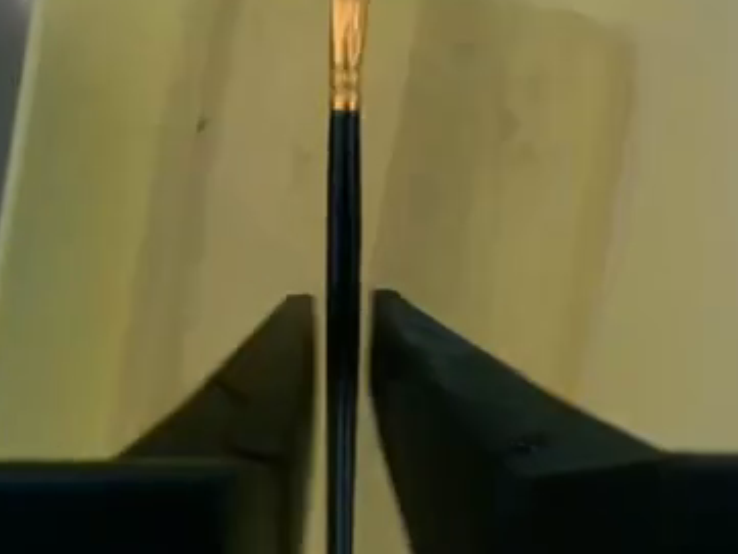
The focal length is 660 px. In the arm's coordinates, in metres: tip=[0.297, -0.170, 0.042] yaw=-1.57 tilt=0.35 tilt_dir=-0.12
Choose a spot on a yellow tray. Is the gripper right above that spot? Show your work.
Yellow tray: at (679, 193)
Spot straight below the gripper: (308, 276)
Error right in the image ≈ 0.091 m
Error up in the image ≈ 0.020 m
Image right, in the arm's axes = (cos(yaw), sin(yaw)) = (cos(-1.57), sin(-1.57)) = (0.001, -1.000)
Image up, in the arm's axes = (-sin(yaw), cos(yaw)) = (1.000, 0.001)
Move = error right × image right + error up × image up = 0.091 × (0.001, -1.000) + 0.020 × (1.000, 0.001) = (0.020, -0.091) m
Target = tip + move = (0.297, -0.170) + (0.020, -0.091) = (0.317, -0.261) m
Length of the move = √(0.020² + (-0.091)²) = 0.093 m
Lined up (within 0.02 m)? 0.093 ≥ 0.02, so no
